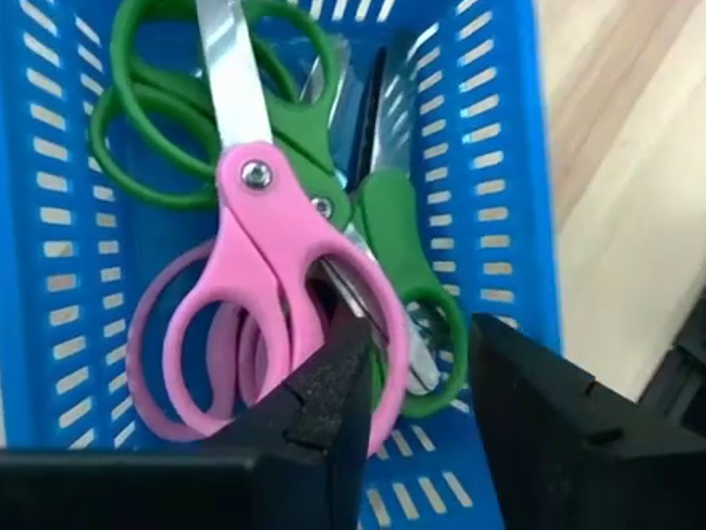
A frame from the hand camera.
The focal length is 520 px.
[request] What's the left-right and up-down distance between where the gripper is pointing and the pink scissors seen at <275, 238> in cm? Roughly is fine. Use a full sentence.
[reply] Aiming the tool tip at the pink scissors seen at <275, 238> without moving forward requires 3cm to the left and 2cm up.
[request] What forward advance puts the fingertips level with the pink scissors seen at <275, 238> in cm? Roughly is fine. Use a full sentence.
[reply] To be level with the pink scissors seen at <275, 238>, the gripper must still advance 2cm.
